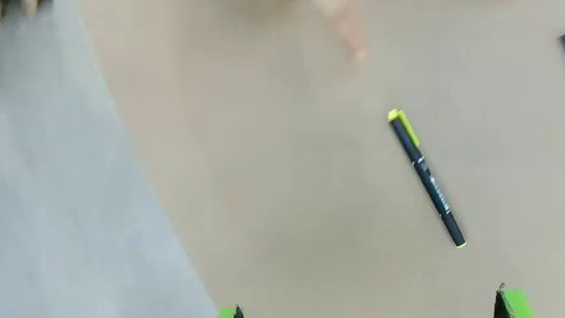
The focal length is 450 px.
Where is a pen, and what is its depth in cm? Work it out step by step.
Location: (428, 177)
Opposite edges: (391, 110), (464, 245)
Size in pixels = sqrt((464 - 391)**2 + (245 - 110)**2) = 153 px
Real size ~ 13.4 cm
Depth = focal length * real size / size in pixels = 450 * 13.4 / 153 = 39.4 cm
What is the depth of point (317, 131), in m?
0.392
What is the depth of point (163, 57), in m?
0.399
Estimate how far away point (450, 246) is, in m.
0.390
